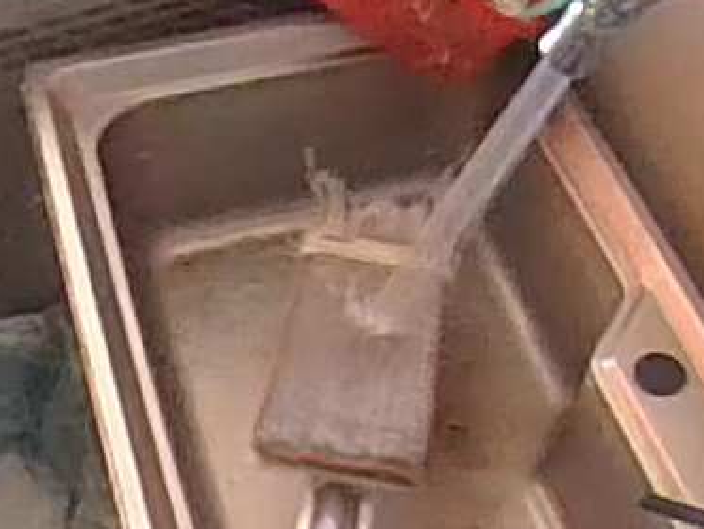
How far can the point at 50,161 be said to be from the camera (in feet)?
3.327

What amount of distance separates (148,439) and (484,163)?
1.035ft

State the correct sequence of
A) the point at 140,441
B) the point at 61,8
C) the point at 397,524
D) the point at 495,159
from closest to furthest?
the point at 495,159, the point at 140,441, the point at 397,524, the point at 61,8

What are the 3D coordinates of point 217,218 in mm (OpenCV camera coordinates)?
(-126, -42, 1193)

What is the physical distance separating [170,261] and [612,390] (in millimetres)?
461

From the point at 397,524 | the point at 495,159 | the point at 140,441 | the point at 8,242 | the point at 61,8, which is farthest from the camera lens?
the point at 8,242

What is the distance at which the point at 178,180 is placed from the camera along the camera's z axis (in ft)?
3.810

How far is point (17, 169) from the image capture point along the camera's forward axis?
120.5 centimetres

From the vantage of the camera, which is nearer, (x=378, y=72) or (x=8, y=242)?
(x=378, y=72)

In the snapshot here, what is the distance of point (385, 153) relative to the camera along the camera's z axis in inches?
44.90

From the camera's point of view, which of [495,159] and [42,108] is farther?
[42,108]

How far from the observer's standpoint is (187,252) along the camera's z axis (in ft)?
3.862

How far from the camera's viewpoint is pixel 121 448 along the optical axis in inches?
32.98

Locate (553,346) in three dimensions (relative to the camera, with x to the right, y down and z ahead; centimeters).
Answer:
(18.2, 7.5, 109.9)

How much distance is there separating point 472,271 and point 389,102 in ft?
0.561

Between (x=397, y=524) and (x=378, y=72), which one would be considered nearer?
(x=397, y=524)

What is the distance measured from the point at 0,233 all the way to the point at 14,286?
6.1 centimetres

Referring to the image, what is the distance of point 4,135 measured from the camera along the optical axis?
1.177 m

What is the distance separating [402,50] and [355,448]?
18.09 inches

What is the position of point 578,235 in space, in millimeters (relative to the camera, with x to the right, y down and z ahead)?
(193, -24, 1046)

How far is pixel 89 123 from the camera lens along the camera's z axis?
110.1 cm

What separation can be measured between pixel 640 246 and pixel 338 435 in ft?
1.163

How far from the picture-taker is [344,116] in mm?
1142
